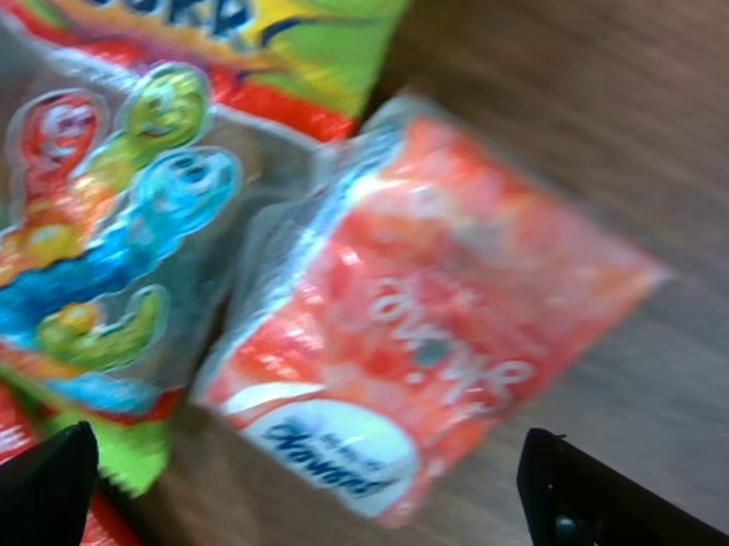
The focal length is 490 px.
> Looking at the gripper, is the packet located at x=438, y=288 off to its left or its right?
right
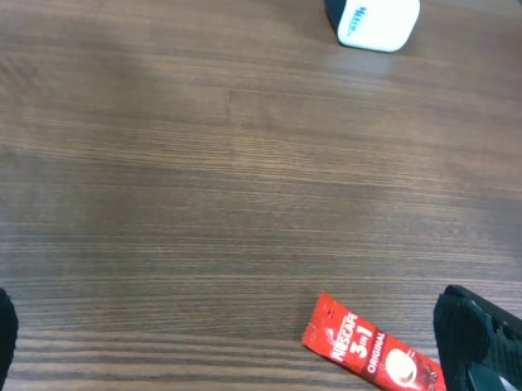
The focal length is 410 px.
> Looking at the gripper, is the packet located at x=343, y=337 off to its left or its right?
right
